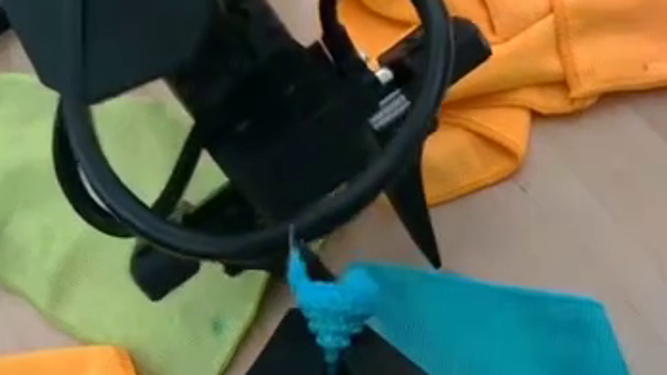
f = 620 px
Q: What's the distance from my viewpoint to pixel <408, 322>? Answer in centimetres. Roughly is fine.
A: 33 centimetres
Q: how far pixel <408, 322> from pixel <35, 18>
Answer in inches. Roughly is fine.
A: 9 inches
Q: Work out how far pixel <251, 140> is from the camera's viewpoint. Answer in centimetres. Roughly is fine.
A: 22 centimetres
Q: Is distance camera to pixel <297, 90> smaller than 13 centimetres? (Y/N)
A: N
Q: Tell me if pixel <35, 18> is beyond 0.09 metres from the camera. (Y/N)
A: Y
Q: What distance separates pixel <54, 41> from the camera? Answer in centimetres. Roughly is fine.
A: 18 centimetres
